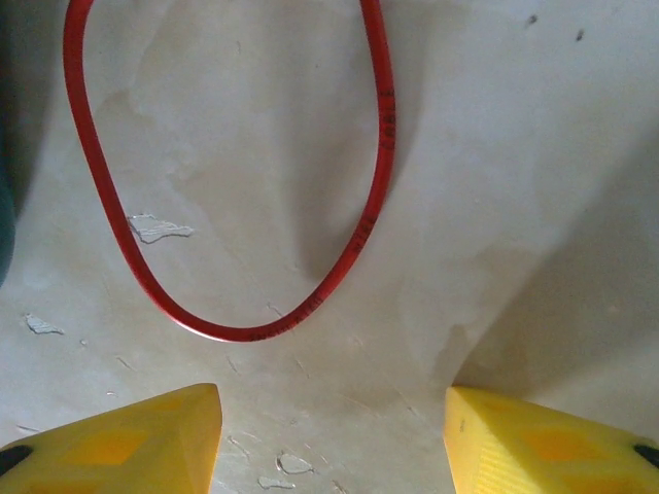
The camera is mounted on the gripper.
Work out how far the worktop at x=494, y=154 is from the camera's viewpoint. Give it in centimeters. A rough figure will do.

7 centimeters.

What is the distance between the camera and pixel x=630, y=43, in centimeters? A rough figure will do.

6 centimeters.

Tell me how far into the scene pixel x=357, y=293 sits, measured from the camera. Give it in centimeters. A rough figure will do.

9 centimeters.

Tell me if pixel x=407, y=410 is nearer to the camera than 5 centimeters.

No.

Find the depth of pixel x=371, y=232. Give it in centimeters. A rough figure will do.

8 centimeters.

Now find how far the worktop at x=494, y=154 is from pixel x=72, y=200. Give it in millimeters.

97 millimeters.

